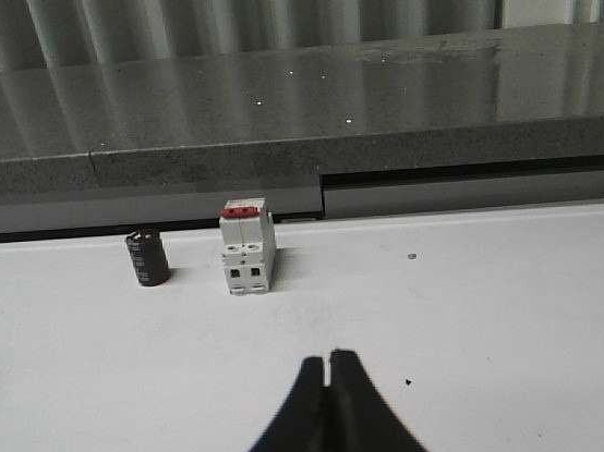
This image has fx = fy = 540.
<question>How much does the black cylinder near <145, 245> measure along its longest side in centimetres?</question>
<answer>5.1 cm</answer>
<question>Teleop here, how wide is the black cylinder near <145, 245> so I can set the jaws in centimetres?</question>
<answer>2.7 cm</answer>
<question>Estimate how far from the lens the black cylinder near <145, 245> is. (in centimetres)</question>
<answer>47.8 cm</answer>
